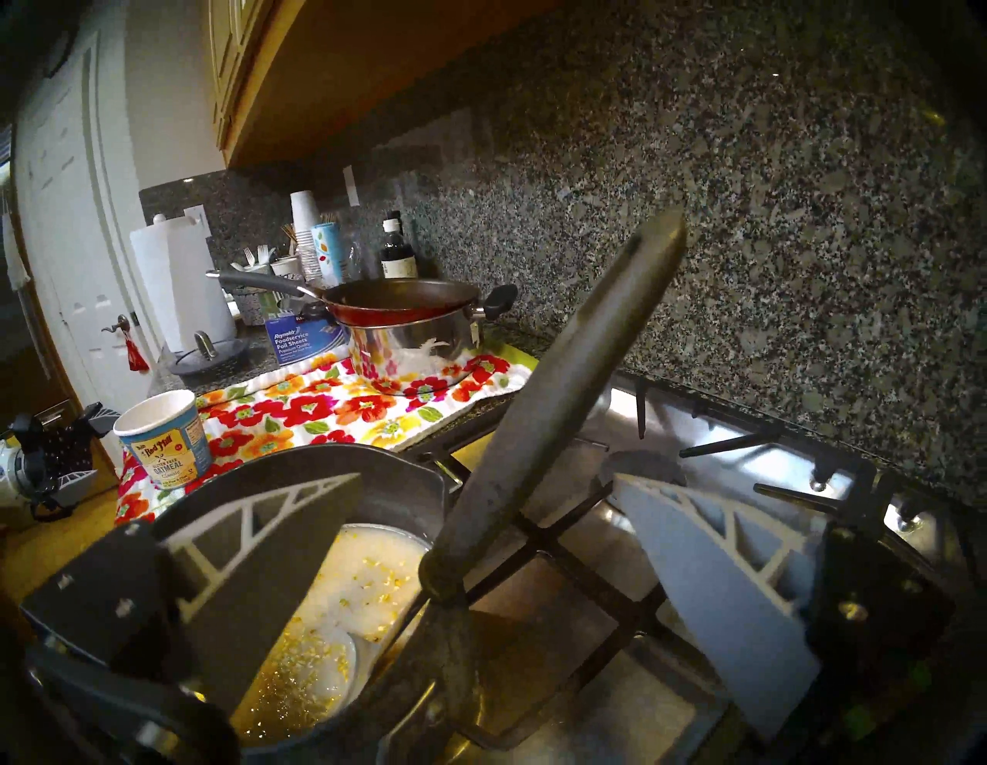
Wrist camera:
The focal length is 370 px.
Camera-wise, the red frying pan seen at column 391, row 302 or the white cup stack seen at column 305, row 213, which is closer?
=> I'd say the red frying pan.
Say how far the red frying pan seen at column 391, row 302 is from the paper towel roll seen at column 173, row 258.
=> Close to 50.2 centimeters.
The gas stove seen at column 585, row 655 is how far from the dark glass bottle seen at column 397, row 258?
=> Close to 71.5 centimeters.
